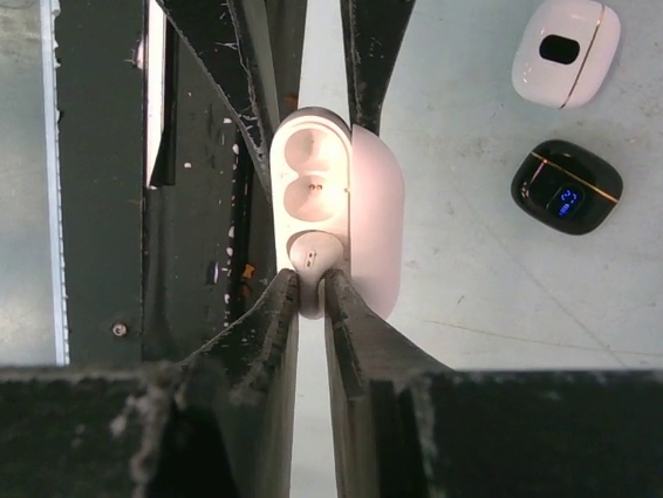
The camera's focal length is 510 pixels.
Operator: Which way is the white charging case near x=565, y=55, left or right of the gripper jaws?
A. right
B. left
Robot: A
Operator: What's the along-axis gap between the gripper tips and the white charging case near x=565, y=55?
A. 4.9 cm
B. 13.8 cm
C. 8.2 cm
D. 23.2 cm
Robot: B
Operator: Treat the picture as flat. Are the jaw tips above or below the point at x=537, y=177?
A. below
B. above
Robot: A
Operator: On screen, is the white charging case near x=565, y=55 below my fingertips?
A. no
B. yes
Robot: A
